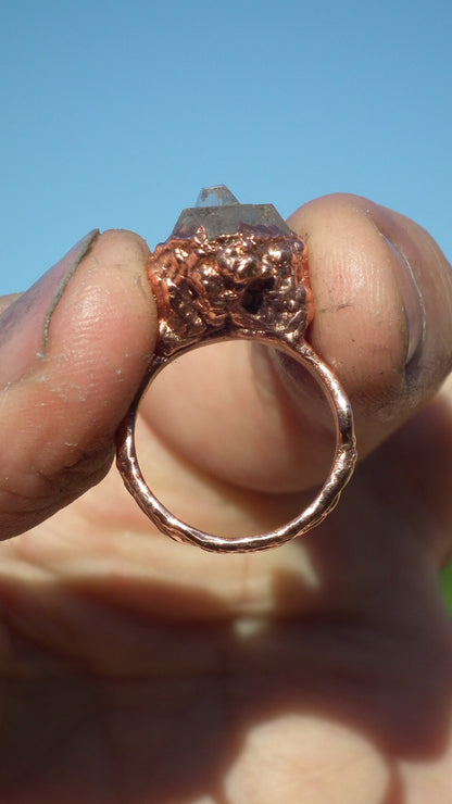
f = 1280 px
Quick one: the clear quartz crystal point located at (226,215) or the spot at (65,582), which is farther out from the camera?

the spot at (65,582)

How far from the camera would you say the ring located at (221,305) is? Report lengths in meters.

0.112 m

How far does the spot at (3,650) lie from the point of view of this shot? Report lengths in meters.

0.140 m

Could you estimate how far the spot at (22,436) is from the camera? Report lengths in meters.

0.108 m

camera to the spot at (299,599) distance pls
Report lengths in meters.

0.147 m

